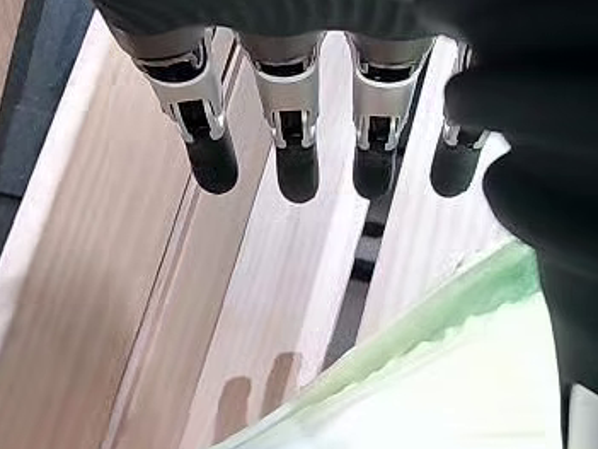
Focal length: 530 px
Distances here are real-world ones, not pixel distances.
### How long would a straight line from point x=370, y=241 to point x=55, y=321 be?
around 6.1 inches

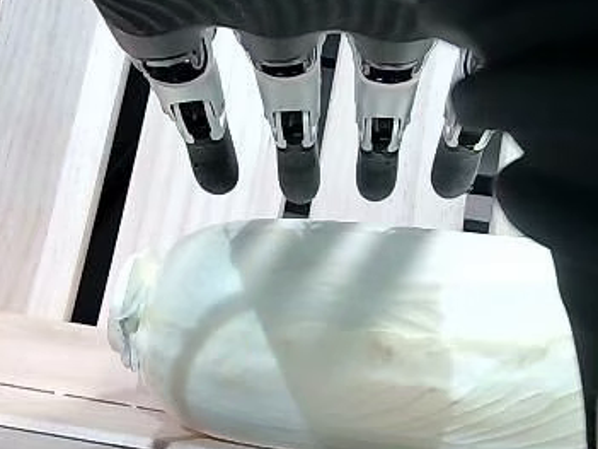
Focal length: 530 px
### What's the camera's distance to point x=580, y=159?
around 2.0 inches

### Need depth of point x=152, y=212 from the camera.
around 8.8 inches

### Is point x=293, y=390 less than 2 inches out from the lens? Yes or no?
no

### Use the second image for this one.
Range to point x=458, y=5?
around 2.2 inches

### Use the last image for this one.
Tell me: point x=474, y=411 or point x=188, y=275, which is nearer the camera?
point x=474, y=411

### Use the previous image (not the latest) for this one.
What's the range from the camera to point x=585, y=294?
around 2.3 inches

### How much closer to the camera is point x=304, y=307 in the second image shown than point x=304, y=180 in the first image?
1.4 inches

